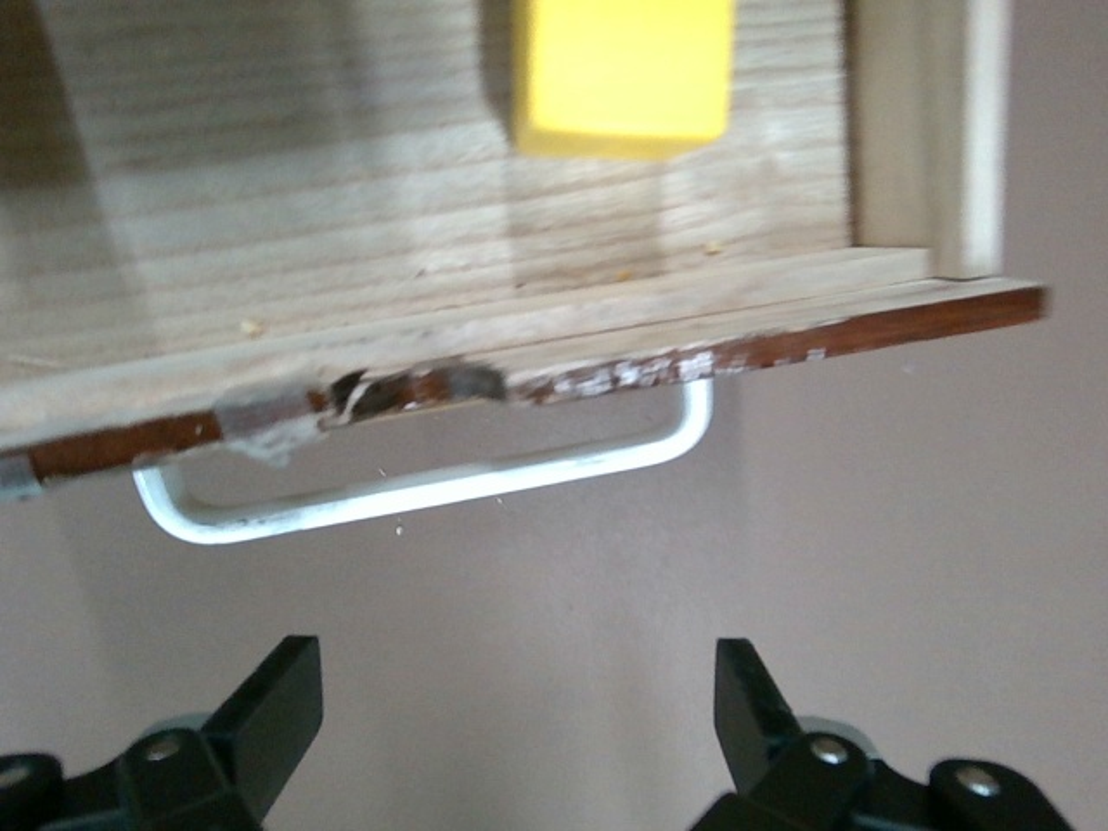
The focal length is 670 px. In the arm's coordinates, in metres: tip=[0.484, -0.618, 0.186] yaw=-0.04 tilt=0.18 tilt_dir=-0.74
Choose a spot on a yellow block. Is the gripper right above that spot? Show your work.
Yellow block: at (620, 78)
Spot straight below the gripper: (487, 466)
Gap right in the picture ≈ 0.038 m
Gap up in the picture ≈ 0.151 m
Picture right, in the arm's axes = (cos(yaw), sin(yaw)) = (cos(-0.04), sin(-0.04)) = (0.999, -0.040)
Picture up, in the arm's axes = (-sin(yaw), cos(yaw)) = (0.040, 0.999)
Move = gap right × picture right + gap up × picture up = 0.038 × (0.999, -0.040) + 0.151 × (0.040, 0.999) = (0.044, 0.149) m
New position = tip + move = (0.484, -0.618) + (0.044, 0.149) = (0.528, -0.469) m
Distance to move = √(0.044² + 0.149²) = 0.155 m
Lined up (within 0.02 m)? 0.155 ≥ 0.02, so no
